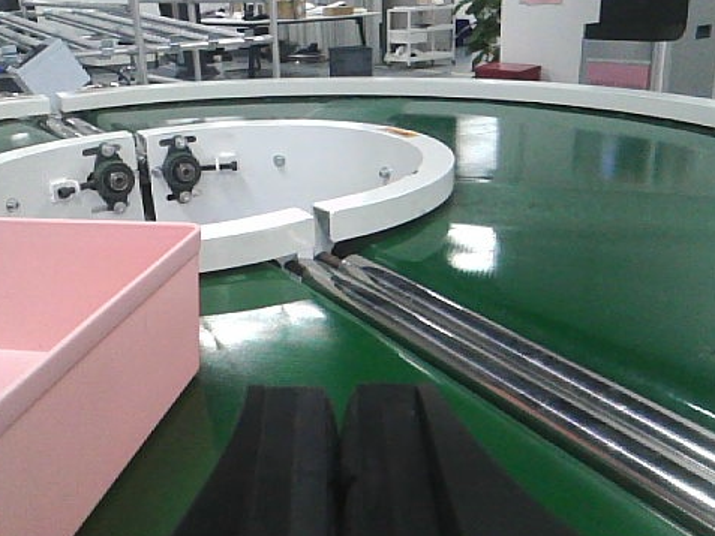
<question>Find the depth of pixel (72, 442).</question>
<answer>approx. 13.4 inches</answer>
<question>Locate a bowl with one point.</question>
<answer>I can't answer that: there isn't a bowl in the photo.</answer>
